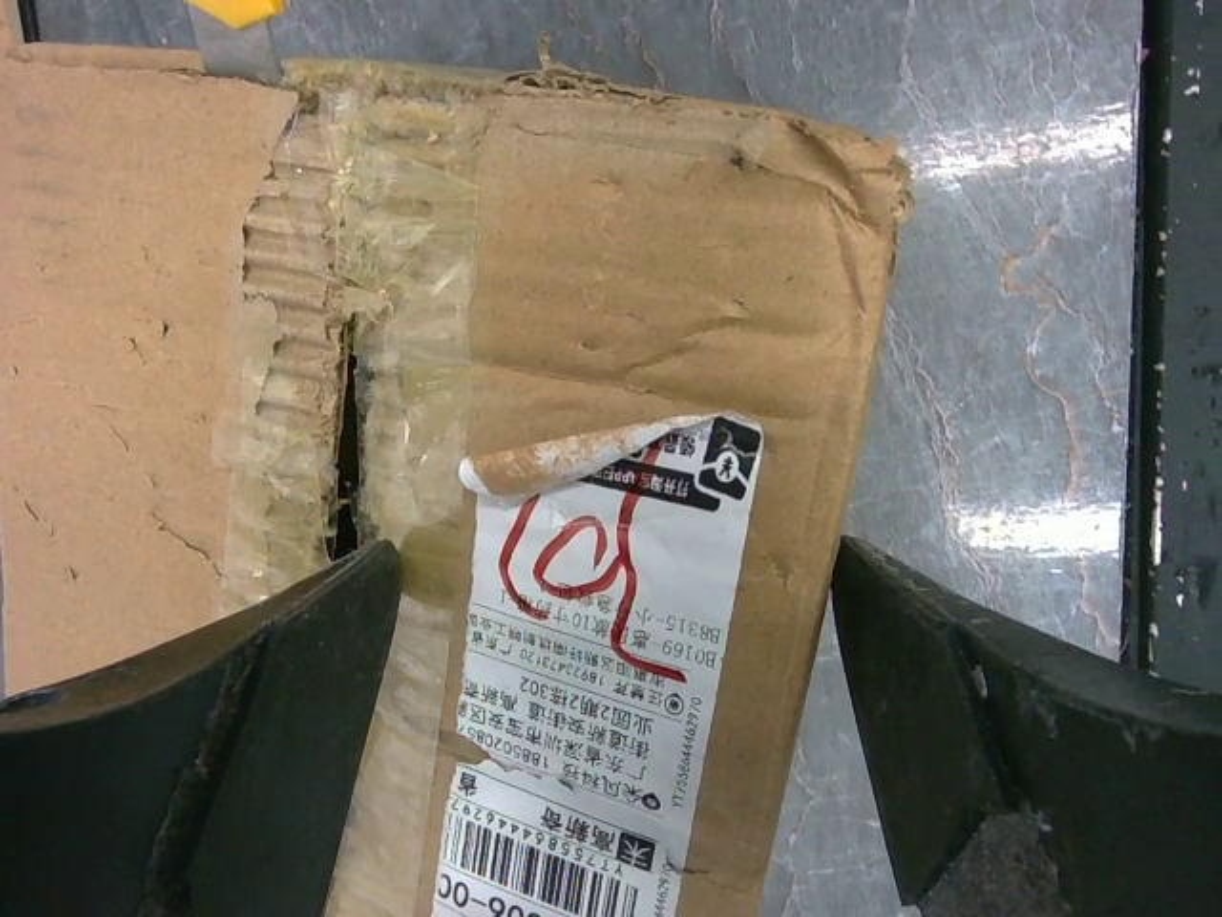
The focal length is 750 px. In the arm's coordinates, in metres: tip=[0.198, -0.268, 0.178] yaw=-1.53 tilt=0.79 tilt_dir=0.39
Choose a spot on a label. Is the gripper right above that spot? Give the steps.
Label: at (604, 577)
Where the gripper would land: (614, 555)
Gap right in the image: about 0.004 m
Gap up in the image: about 0.001 m
Image right, in the arm's axes = (cos(yaw), sin(yaw)) = (cos(-1.53), sin(-1.53)) = (0.041, -0.999)
Image up, in the arm's axes = (-sin(yaw), cos(yaw)) = (0.999, 0.041)
Move = gap right * image right + gap up * image up = 0.004 * (0.041, -0.999) + 0.001 * (0.999, 0.041) = (0.001, -0.004) m
Goal = tip + move = (0.198, -0.268) + (0.001, -0.004) = (0.199, -0.272) m
Length of the move = sqrt(0.001^2 + (-0.004)^2) = 0.004 m
Lined up (within 0.02 m)? 0.004 < 0.02, so yes
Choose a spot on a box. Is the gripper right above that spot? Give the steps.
Box: at (604, 295)
Where the gripper would land: (614, 555)
Gap right in the image: about 0.005 m
Gap up in the image: about 0.049 m
Image right, in the arm's axes = (cos(yaw), sin(yaw)) = (cos(-1.53), sin(-1.53)) = (0.041, -0.999)
Image up, in the arm's axes = (-sin(yaw), cos(yaw)) = (0.999, 0.041)
Move = gap right * image right + gap up * image up = 0.005 * (0.041, -0.999) + 0.049 * (0.999, 0.041) = (0.049, -0.003) m
Goal = tip + move = (0.198, -0.268) + (0.049, -0.003) = (0.247, -0.271) m
Length of the move = sqrt(0.049^2 + (-0.003)^2) = 0.049 m
Lined up (within 0.02 m)? 0.049 >= 0.02, so no
